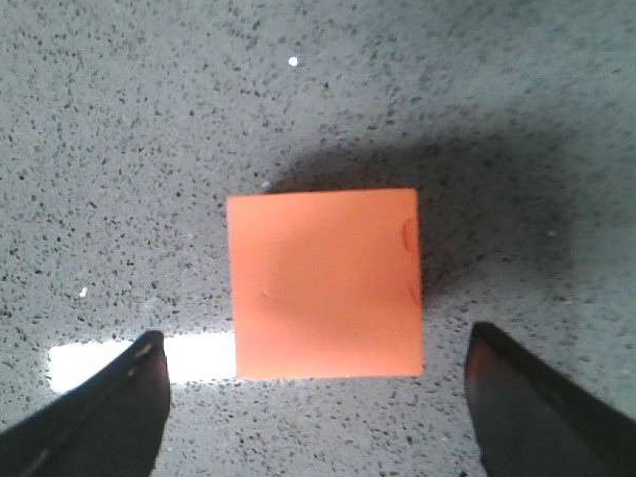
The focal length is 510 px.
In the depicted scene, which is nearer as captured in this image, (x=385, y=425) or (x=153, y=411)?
(x=153, y=411)

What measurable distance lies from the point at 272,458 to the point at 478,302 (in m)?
0.11

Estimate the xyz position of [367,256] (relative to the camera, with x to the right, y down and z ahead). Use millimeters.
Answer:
(16, 6, 163)

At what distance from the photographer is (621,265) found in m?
0.22

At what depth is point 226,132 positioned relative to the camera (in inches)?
8.73

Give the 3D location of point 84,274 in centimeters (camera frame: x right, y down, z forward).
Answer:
(-10.2, 1.6, 22.8)

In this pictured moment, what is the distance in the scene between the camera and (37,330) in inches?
9.05

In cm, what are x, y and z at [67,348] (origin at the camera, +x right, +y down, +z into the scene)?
(-11.1, 4.9, 23.0)

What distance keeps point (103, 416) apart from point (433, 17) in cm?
19.9

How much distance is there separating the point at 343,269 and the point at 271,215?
0.094 feet

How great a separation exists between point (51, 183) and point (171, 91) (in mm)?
67

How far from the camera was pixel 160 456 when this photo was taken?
0.23 metres

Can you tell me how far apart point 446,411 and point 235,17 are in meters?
0.19

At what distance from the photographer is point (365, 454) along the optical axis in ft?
0.75

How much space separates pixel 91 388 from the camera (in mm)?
89

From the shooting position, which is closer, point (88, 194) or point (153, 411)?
point (153, 411)

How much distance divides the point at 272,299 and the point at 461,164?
106mm

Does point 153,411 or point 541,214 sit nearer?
point 153,411

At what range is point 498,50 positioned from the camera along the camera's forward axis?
21.6 cm

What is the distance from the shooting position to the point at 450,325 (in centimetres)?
22.3

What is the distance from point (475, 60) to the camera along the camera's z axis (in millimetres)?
217
